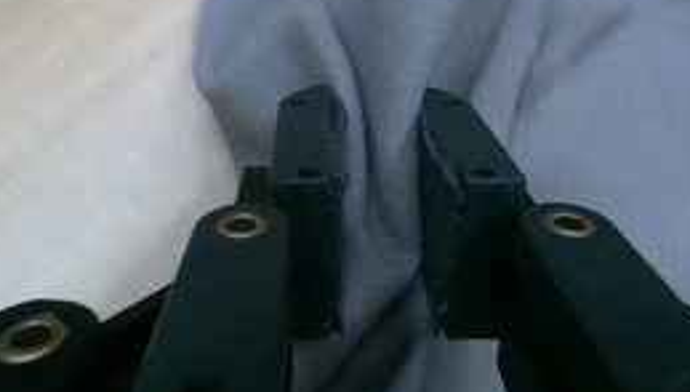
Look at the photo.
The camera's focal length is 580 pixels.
Query: Which would the camera see as farther away: pixel (x=352, y=97) or the garment at pixel (x=630, y=33)? Use a full sentence.
Result: Between pixel (x=352, y=97) and the garment at pixel (x=630, y=33), the greater distance from the camera belongs to the garment at pixel (x=630, y=33).
Query: how far away is pixel (x=438, y=132) from the camera in this shot
Tell me briefly.
Result: Measured from the camera, pixel (x=438, y=132) is 9.4 cm away.
Query: how far away is pixel (x=187, y=94) from the camera in this shot
Use a full sentence.
Result: From the viewpoint of this photo, pixel (x=187, y=94) is 14.3 cm away.
Query: How far apart, point to point, are pixel (x=211, y=145) and the garment at pixel (x=630, y=33)? Use a full sentence.
Result: Pixel (x=211, y=145) and the garment at pixel (x=630, y=33) sit about 12.0 cm from each other.
Query: What depth would a depth sensor at the camera report for pixel (x=582, y=14)? Use a full sentence.
Result: In this image, the depth of pixel (x=582, y=14) is roughly 16.2 cm.
